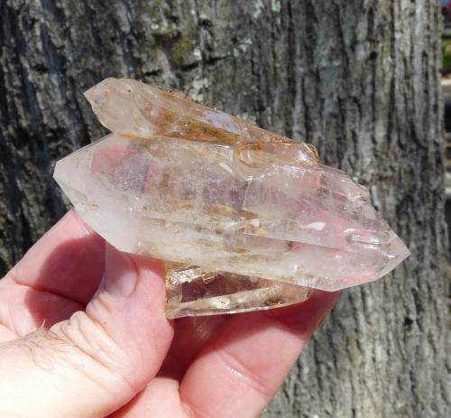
* **the quartz crystal seen at (223, 203) range from camera (centimetres):** 27.4
